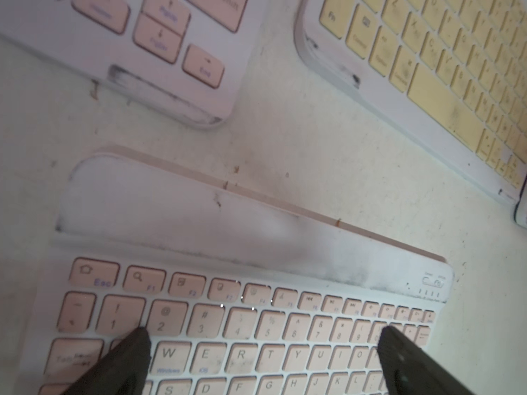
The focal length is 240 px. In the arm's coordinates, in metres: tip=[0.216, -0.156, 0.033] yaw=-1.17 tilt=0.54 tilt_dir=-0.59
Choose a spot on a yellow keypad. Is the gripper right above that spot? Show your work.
Yellow keypad: pixel (364, 24)
Where the gripper would land: (243, 311)
Gap right in the picture ≈ 0.064 m
Gap up in the picture ≈ 0.128 m
Picture right, in the arm's axes = (cos(yaw), sin(yaw)) = (cos(-1.17), sin(-1.17)) = (0.390, -0.921)
Picture up, in the arm's axes = (-sin(yaw), cos(yaw)) = (0.921, 0.390)
Move = gap right × picture right + gap up × picture up = 0.064 × (0.390, -0.921) + 0.128 × (0.921, 0.390) = (0.143, -0.009) m
Target = tip + move = (0.216, -0.156) + (0.143, -0.009) = (0.359, -0.165) m
Length of the move = √(0.143² + (-0.009)²) = 0.143 m
Lined up (within 0.02 m)? 0.143 ≥ 0.02, so no
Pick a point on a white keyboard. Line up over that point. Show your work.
White keyboard: pixel (167, 51)
Where the gripper would land: (243, 311)
Gap right in the picture ≈ -0.026 m
Gap up in the picture ≈ 0.102 m
Picture right, in the arm's axes = (cos(yaw), sin(yaw)) = (cos(-1.17), sin(-1.17)) = (0.390, -0.921)
Picture up, in the arm's axes = (-sin(yaw), cos(yaw)) = (0.921, 0.390)
Move = gap right × picture right + gap up × picture up = -0.026 × (0.390, -0.921) + 0.102 × (0.921, 0.390) = (0.084, 0.064) m
Target = tip + move = (0.216, -0.156) + (0.084, 0.064) = (0.300, -0.092) m
Length of the move = √(0.084² + 0.064²) = 0.106 m
Lined up before the move (within 0.02 m)? 0.106 ≥ 0.02, so no
